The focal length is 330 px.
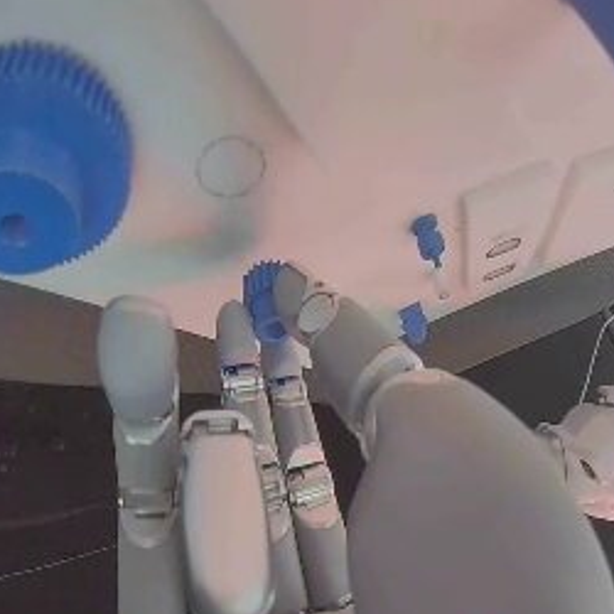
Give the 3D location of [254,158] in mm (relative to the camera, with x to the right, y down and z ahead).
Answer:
(-19, -41, 113)

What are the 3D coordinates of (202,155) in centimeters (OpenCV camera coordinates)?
(-3.5, -4.0, 10.6)

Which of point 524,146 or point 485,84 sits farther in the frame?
point 524,146

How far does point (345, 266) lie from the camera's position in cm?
19.1

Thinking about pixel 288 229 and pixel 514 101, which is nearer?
pixel 514 101

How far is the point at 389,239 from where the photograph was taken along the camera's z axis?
0.581 feet

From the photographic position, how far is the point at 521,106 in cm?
10.9

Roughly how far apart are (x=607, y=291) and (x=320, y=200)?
1.662ft

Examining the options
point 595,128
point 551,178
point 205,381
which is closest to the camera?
point 595,128

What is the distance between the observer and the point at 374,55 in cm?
8.0

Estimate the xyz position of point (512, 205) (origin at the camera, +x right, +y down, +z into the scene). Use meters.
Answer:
(0.106, -0.050, 0.155)

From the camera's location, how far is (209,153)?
0.106 m

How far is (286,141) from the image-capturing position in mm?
111

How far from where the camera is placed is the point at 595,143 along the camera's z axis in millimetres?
124

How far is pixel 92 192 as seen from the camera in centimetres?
8.2

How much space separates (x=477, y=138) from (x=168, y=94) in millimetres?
113

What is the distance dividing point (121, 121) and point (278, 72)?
41 mm

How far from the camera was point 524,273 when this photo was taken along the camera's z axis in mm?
248

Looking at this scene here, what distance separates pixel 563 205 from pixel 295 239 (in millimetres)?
158

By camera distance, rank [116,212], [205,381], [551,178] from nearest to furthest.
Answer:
[116,212] → [551,178] → [205,381]

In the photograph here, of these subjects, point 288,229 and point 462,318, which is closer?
point 288,229

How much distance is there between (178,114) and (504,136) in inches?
4.85

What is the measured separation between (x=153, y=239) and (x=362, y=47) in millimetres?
94
